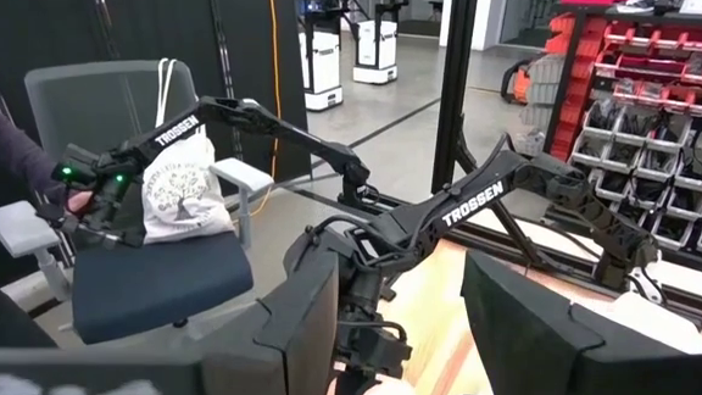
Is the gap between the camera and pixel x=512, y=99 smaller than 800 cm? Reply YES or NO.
YES
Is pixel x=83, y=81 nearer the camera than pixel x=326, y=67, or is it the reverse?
pixel x=83, y=81
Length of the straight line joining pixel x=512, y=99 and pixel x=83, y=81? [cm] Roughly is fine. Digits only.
419
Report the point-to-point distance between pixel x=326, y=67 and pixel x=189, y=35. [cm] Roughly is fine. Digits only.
225
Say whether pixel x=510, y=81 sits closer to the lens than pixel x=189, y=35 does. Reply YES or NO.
NO
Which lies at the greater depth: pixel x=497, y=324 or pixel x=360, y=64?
pixel x=360, y=64
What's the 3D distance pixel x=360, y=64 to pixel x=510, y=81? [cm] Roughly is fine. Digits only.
189
